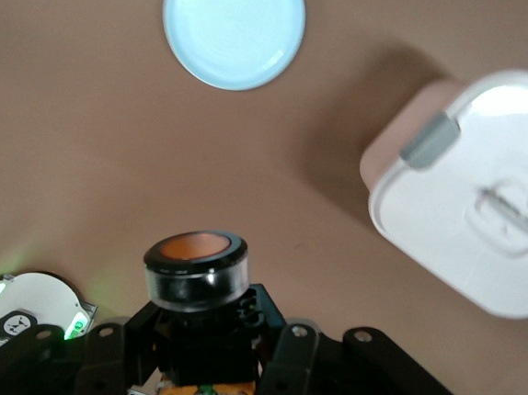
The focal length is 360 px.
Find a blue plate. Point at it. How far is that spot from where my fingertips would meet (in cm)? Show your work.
Where the fingertips would meet: pixel (214, 313), depth ≈ 16.4 cm
Blue plate: pixel (235, 6), depth ≈ 48.3 cm
Ahead = object depth − fingertip depth = 48.3 − 16.4 = 31.9 cm
Right of the fingertips ≈ 0.8 cm
Down from the fingertips ≈ -29.6 cm
Straight-line distance = √(ahead² + right² + down²) = √(31.9² + 0.8² + (-29.6)²) = 43.5 cm
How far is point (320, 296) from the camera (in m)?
0.685
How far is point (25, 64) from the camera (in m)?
0.521
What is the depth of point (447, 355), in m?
0.746
